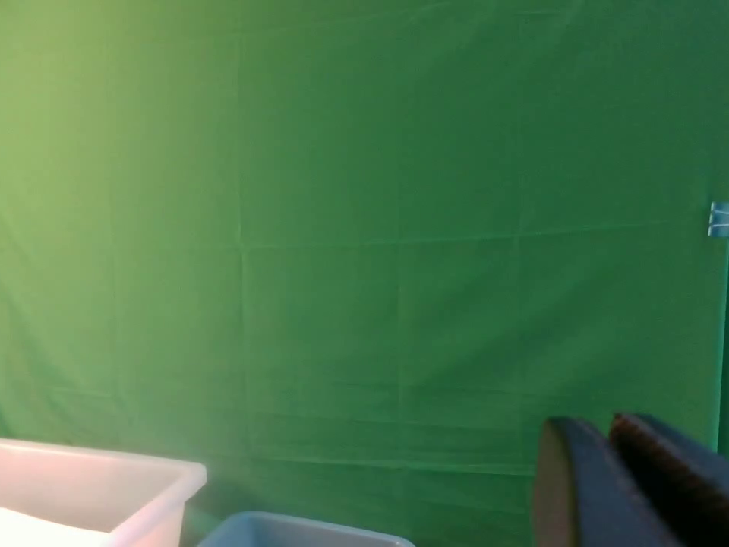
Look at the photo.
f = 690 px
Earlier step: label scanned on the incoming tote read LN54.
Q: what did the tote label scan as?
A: The tote label read LN54.
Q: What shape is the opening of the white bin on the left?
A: It looks rectangular, though the frame cuts off part of it.
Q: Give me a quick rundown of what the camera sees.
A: A green sheet with fold creases fills most of the view. A white bin is at the lower left with a blue-grey one beside it, both cut off by the frame. Something dark and blurry, likely part of the gripper, is at the lower right.
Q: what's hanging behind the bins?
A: A creased green cloth backdrop
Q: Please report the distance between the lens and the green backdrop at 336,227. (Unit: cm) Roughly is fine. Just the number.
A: 77
